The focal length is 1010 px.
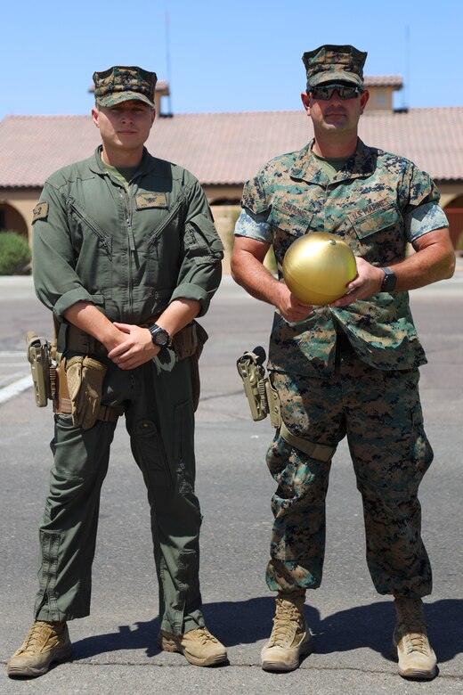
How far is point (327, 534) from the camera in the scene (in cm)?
540

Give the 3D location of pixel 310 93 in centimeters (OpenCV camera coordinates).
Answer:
(29, -94, 373)

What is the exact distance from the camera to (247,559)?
4969 millimetres

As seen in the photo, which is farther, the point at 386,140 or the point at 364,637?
the point at 386,140

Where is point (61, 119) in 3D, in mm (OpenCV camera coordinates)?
(-7721, -10356, 45906)

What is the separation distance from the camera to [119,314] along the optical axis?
3.74 metres

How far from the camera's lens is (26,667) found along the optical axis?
144 inches

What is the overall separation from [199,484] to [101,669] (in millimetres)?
2701

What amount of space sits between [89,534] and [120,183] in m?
1.33

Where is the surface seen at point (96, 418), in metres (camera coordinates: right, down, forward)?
(-0.50, 0.26, 3.75)

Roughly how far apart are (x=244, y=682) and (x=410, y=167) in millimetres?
1972

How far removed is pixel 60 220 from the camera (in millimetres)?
3709

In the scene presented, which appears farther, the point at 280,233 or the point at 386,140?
the point at 386,140

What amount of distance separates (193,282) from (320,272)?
0.63 metres

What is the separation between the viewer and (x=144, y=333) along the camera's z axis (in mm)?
3623

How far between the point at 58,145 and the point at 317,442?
41.0 meters

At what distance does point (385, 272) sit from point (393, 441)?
66 centimetres

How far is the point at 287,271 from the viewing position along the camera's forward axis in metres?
3.38

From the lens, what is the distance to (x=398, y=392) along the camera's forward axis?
3.76 metres

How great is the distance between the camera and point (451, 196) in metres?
38.1
